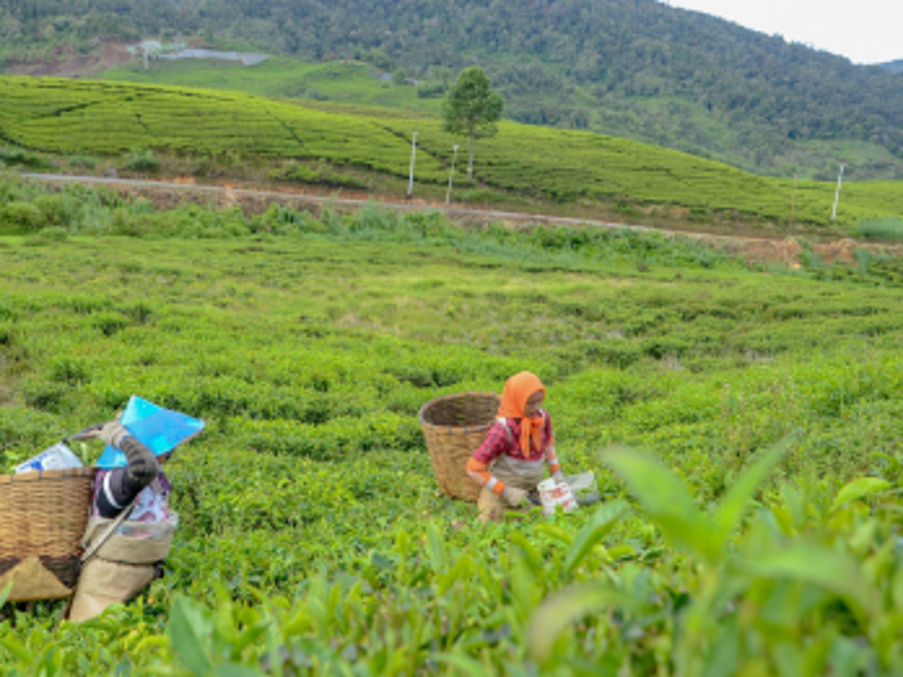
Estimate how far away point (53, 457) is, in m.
3.869
